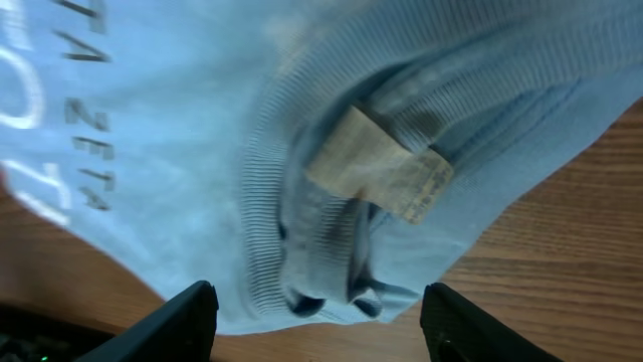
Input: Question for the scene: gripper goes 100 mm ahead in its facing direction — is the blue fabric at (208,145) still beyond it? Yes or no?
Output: No.
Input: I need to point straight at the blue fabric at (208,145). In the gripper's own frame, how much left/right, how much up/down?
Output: Left by 0.047 m / up by 0.027 m.
